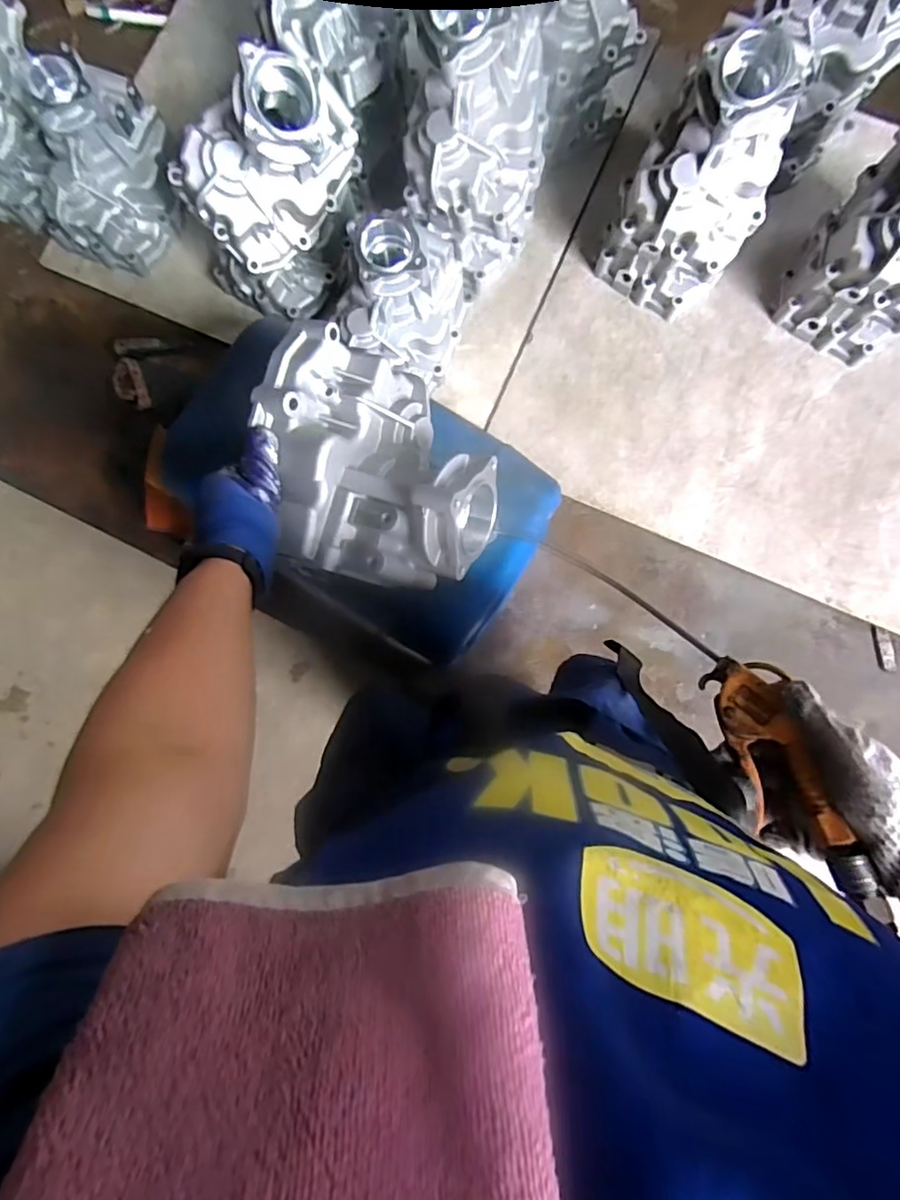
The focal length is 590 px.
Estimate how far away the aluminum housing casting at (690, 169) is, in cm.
78.0
